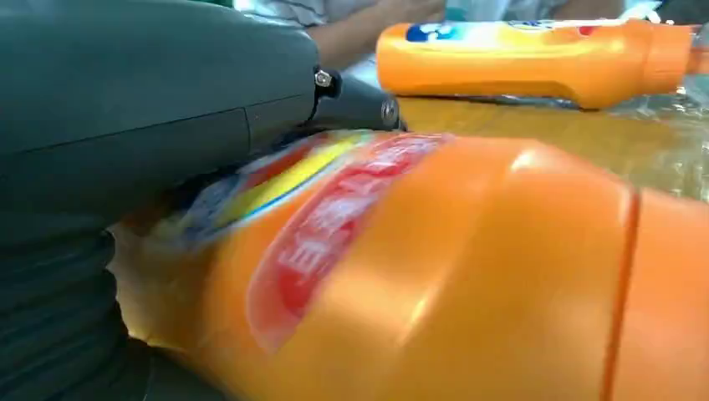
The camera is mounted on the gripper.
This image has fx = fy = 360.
So how far away from us is point (658, 62) in this picture?
(1) 5 inches
(2) 11 inches
Answer: 2
Estimate depth: point (602, 145).
(1) 10 inches
(2) 15 inches
(3) 4 inches
(4) 6 inches
Answer: 1
Please compute the straight-line distance between point (644, 43) and point (529, 62).
(1) 3 inches
(2) 2 inches
Answer: 1
distance from camera to point (461, 88)?
(1) 25 inches
(2) 43 inches
(3) 14 inches
(4) 76 inches
Answer: 3
what's the real distance point (658, 62) to point (594, 149)
(1) 4 inches
(2) 6 inches
Answer: 1
What depth does the camera see point (529, 62) at?
(1) 12 inches
(2) 1 inch
(3) 6 inches
(4) 3 inches
Answer: 1
Which of these two is further from the camera: point (594, 149), point (564, 87)?
(1) point (564, 87)
(2) point (594, 149)
Answer: 1
